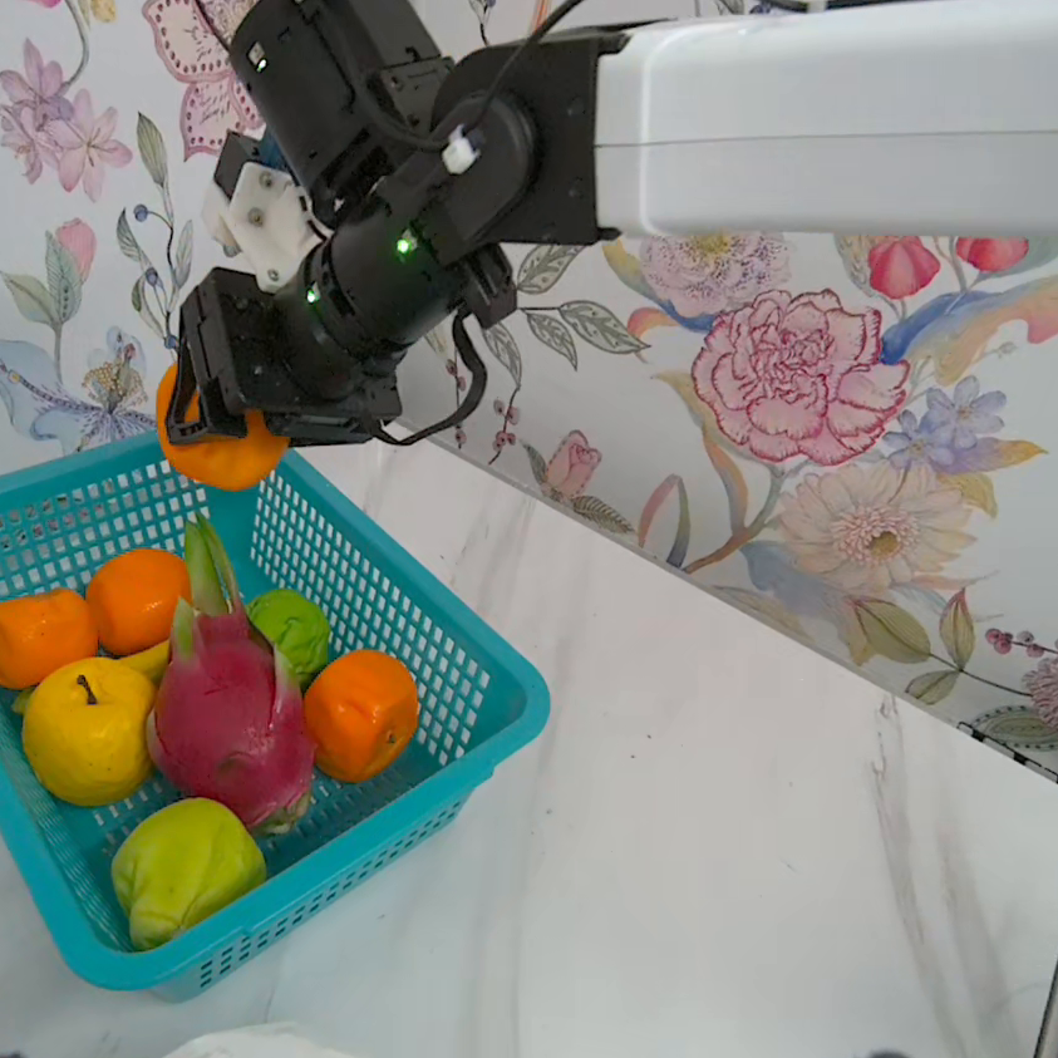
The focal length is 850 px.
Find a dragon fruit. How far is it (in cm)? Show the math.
Position in the image: (226, 723)
Edge pixels: (156, 695), (287, 662)
Span in the image = √((287 − 156)² + (695 − 662)²) = 135 px
Real span ≈ 7.1 cm
Distance from the camera = focal length × real span / span in the image = 850 × 7.1 / 135 = 44.7 cm
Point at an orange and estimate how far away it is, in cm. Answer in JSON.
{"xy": [360, 697], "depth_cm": 49.8}
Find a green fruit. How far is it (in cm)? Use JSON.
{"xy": [185, 864], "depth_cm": 41.0}
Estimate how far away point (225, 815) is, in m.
0.433
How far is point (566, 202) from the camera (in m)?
0.288
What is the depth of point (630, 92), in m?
0.261
